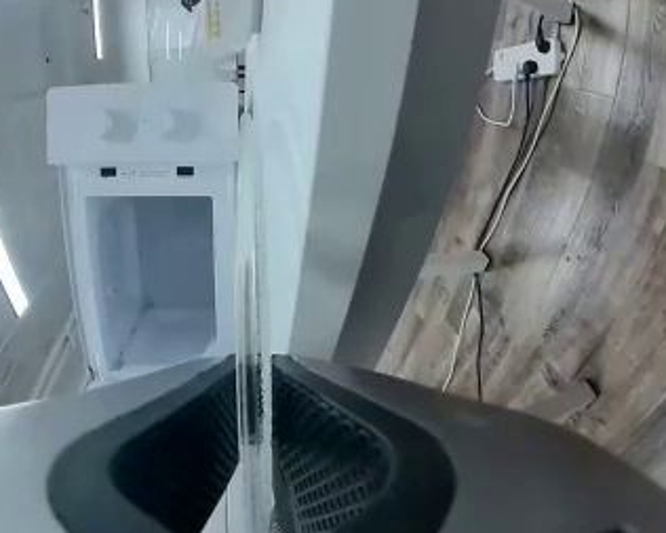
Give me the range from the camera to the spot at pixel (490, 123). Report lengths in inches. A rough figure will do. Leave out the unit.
37
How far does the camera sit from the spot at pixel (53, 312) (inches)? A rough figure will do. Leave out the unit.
121
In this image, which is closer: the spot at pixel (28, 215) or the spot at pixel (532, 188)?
spot at pixel (532, 188)
